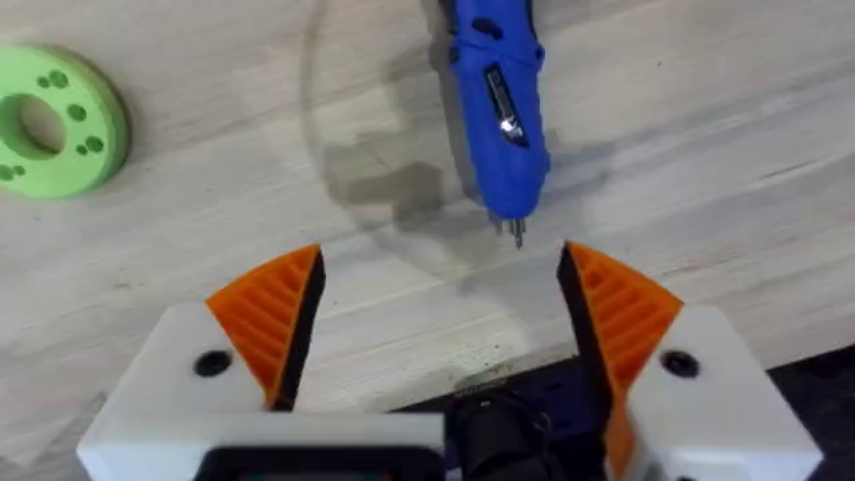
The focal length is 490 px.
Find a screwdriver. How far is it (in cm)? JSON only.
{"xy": [497, 54], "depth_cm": 26.8}
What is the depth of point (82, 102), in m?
0.278
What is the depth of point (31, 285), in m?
0.338
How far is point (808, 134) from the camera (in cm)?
34.2
